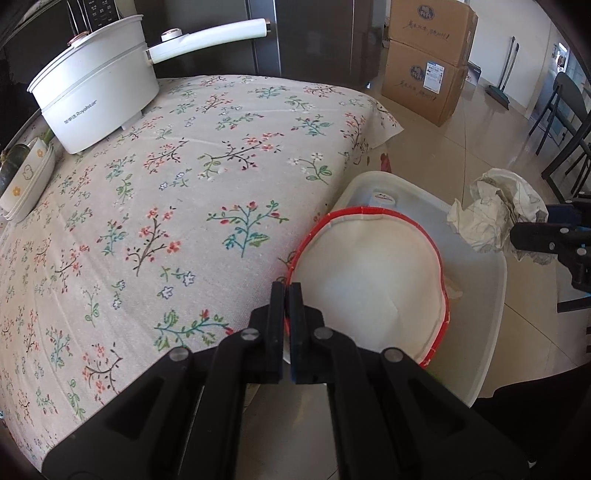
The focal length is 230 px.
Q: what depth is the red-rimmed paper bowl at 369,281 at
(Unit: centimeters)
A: About 13.2 centimeters
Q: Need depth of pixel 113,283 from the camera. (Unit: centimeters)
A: About 13.5 centimeters
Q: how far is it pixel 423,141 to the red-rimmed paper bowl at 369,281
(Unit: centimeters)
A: About 80.7 centimeters
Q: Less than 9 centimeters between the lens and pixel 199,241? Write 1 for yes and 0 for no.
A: 0
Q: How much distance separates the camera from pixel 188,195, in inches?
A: About 6.8 inches
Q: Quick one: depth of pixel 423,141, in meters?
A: About 0.683 meters
